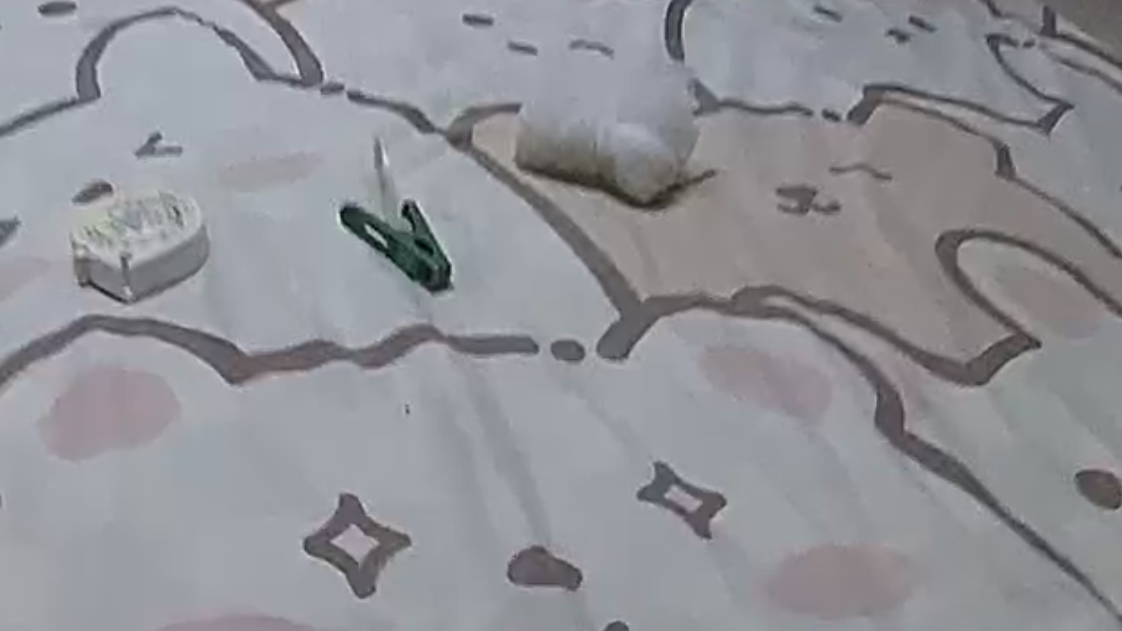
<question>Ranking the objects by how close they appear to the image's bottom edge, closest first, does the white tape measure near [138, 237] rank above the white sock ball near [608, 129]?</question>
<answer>Yes.</answer>
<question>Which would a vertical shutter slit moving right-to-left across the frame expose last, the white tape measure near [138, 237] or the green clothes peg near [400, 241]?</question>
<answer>The white tape measure.</answer>
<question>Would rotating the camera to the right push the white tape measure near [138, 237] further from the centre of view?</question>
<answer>Yes.</answer>
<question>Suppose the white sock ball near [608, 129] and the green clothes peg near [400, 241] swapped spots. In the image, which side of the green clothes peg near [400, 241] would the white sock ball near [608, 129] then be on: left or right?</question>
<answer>Left.</answer>
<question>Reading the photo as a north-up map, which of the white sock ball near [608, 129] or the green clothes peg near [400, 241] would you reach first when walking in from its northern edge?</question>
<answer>The white sock ball.</answer>
